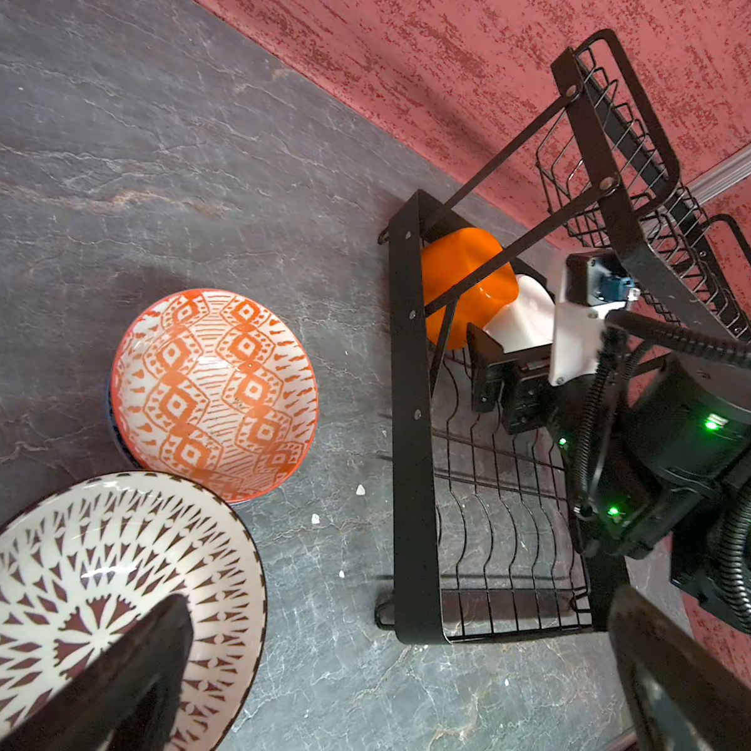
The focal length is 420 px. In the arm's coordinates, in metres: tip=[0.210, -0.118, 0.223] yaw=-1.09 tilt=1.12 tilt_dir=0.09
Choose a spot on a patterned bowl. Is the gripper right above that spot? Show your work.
Patterned bowl: at (132, 538)
Going straight down, the gripper lands at: (159, 629)
Error right in the picture ≈ -0.033 m
Error up in the picture ≈ 0.035 m
Picture right, in the arm's axes = (cos(yaw), sin(yaw)) = (cos(-1.09), sin(-1.09)) = (0.462, -0.887)
Picture up, in the arm's axes = (-sin(yaw), cos(yaw)) = (0.887, 0.462)
Move = error right × picture right + error up × picture up = -0.033 × (0.462, -0.887) + 0.035 × (0.887, 0.462) = (0.016, 0.045) m
New position = tip + move = (0.210, -0.118) + (0.016, 0.045) = (0.226, -0.073) m
Distance to move = √(0.016² + 0.045²) = 0.048 m
Lined up (within 0.02 m)? 0.048 ≥ 0.02, so no
